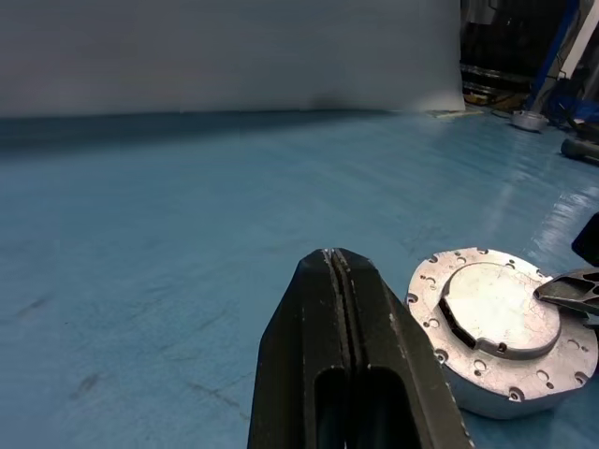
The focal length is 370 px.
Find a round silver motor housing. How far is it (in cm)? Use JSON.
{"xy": [515, 355], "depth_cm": 18.2}
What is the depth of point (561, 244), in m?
0.398
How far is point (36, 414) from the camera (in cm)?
15.0
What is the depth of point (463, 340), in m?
0.190
